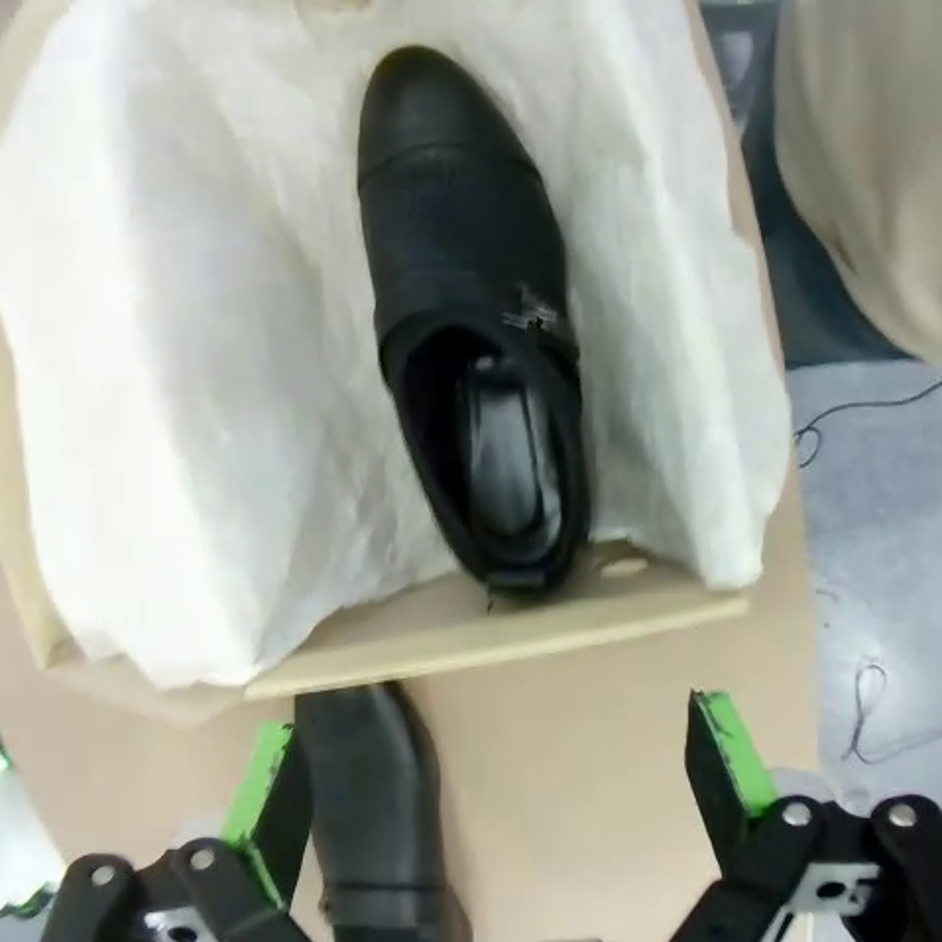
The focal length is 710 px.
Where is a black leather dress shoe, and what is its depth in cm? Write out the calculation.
Pixel: (465, 240)
Opposite edges: (378, 331), (566, 307)
Size in pixels = sqrt((566 - 378)^2 + (331 - 307)^2) = 190 px
Actual size: about 7.9 cm
Distance from the camera = focal length * actual size / size in pixels = 710 * 7.9 / 190 = 29.5 cm
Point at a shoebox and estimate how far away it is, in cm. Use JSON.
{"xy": [437, 628], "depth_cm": 30.3}
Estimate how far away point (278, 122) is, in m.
0.32
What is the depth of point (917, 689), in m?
1.29
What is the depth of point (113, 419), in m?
0.29
